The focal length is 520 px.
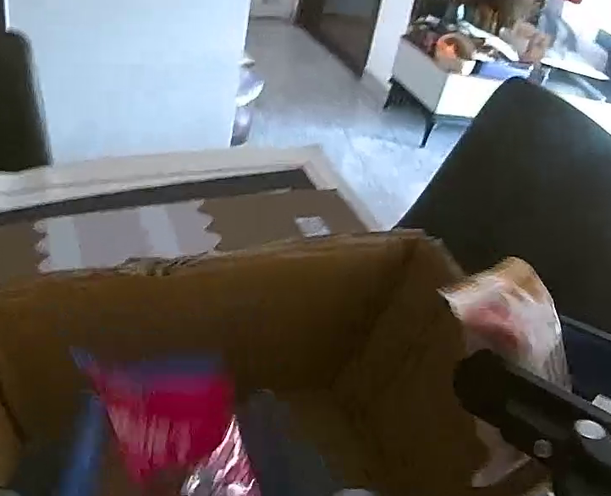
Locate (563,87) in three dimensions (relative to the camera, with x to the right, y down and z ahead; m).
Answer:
(1.549, -0.916, 2.676)

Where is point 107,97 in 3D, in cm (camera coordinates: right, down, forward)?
(-49.3, -39.5, 122.7)

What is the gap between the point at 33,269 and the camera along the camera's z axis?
386 millimetres

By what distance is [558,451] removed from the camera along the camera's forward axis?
10.4cm

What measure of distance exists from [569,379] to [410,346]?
0.497 feet

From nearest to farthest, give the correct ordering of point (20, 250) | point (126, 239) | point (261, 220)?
point (20, 250), point (126, 239), point (261, 220)

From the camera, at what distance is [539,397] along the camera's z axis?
0.119 m

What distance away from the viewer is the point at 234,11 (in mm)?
1225

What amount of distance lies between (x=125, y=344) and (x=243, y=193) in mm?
310

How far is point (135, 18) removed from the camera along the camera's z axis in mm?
1120

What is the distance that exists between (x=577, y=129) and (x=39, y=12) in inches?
43.48

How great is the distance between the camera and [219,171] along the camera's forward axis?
549 millimetres

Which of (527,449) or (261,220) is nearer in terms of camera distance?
(527,449)

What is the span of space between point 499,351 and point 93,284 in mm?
158

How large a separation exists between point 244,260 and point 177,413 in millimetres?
127

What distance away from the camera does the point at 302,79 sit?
265.6 centimetres

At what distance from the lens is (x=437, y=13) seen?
7.604 ft

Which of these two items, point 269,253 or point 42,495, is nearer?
point 42,495

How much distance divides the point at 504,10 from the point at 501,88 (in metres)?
2.036

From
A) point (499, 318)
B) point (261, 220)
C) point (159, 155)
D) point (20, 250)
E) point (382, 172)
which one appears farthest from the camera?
point (382, 172)

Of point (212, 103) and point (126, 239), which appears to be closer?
point (126, 239)

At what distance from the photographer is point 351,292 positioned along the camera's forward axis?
0.286m

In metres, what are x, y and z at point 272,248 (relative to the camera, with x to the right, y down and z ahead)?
(-0.015, 0.000, 0.239)
